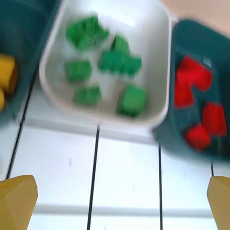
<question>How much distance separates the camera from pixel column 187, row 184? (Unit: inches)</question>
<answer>about 11.3 inches</answer>
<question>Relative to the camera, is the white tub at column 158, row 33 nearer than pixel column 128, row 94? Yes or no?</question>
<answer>no</answer>
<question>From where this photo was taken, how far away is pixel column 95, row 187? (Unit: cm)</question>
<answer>about 24.4 centimeters</answer>
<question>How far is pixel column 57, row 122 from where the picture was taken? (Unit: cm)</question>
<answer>about 25.7 centimeters</answer>
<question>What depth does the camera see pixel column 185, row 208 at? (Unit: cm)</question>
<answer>about 27.2 centimeters</answer>
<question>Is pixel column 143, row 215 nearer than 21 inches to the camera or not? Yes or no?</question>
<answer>yes</answer>
